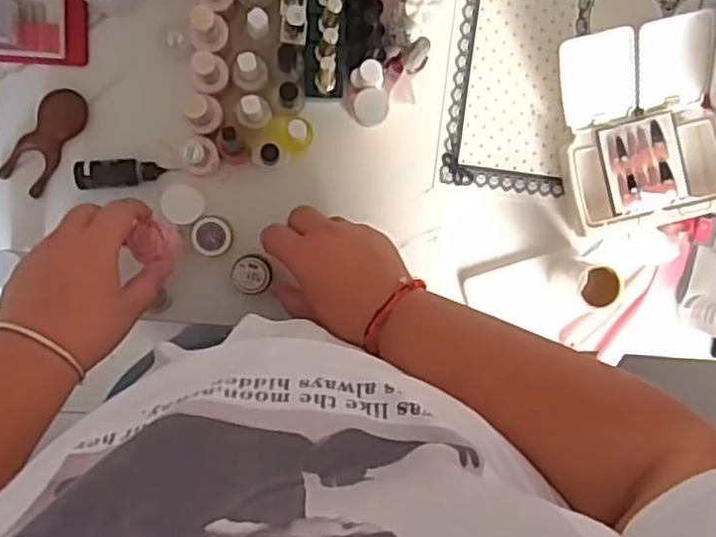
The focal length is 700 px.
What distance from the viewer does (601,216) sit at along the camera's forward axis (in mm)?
610

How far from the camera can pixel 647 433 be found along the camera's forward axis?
372mm

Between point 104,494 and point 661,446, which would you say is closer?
point 104,494

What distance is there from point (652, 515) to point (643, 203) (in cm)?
35.0

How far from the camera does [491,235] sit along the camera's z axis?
0.64 m

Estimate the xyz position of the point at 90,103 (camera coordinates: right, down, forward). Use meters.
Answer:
(-0.219, -0.136, 0.591)

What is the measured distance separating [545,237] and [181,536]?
19.13 inches

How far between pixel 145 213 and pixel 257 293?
11.1cm

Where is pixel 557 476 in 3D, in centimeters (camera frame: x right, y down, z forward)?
(11.6, 12.0, 39.4)

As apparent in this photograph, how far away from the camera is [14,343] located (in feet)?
1.47

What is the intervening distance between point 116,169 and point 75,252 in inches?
4.35

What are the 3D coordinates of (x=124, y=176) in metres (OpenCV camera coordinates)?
(-0.191, -0.075, 0.585)

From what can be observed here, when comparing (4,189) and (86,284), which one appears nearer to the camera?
(86,284)

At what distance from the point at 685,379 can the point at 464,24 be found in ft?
3.88

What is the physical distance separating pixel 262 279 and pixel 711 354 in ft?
1.44

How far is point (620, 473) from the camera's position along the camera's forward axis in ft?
1.22

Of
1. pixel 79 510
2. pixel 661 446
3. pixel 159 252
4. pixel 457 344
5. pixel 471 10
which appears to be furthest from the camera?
pixel 471 10

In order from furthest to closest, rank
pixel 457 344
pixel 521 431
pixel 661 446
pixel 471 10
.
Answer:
pixel 471 10, pixel 457 344, pixel 521 431, pixel 661 446

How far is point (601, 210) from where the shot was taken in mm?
610

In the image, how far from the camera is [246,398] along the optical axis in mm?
348

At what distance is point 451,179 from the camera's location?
0.63 meters

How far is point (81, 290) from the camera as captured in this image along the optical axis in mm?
490

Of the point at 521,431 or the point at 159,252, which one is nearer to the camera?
the point at 521,431
